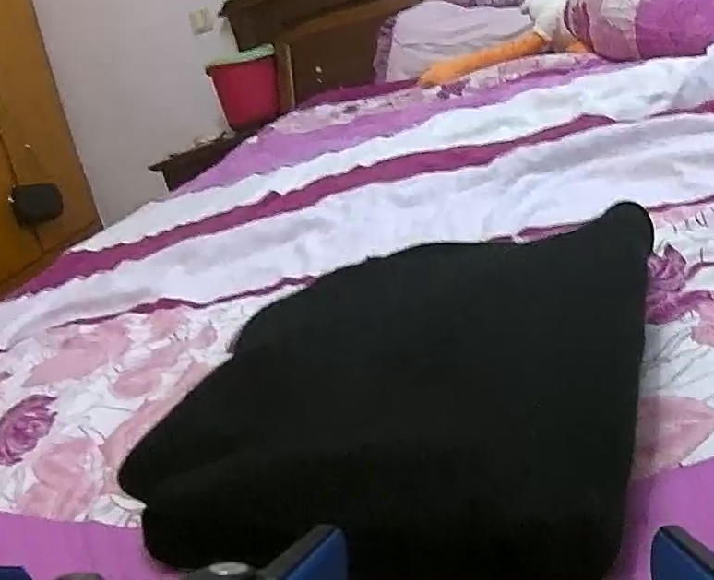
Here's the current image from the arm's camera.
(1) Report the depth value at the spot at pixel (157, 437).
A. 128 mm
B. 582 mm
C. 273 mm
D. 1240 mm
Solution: C
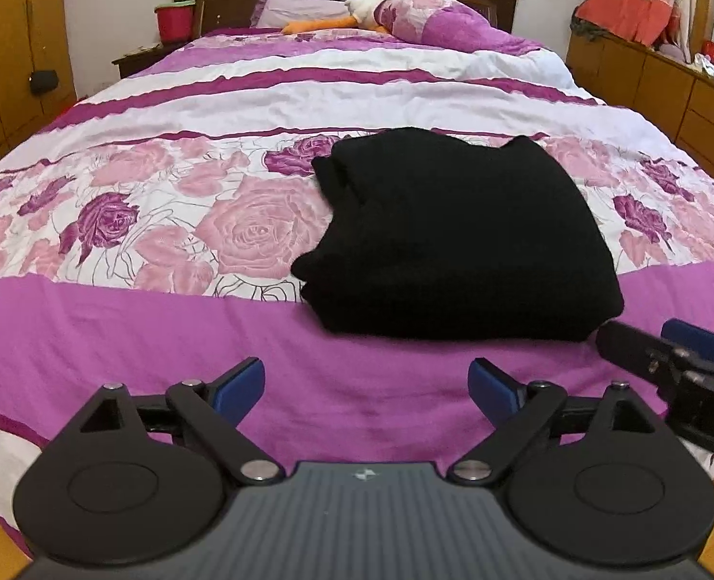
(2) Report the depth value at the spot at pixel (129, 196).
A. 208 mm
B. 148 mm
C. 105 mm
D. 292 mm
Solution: D
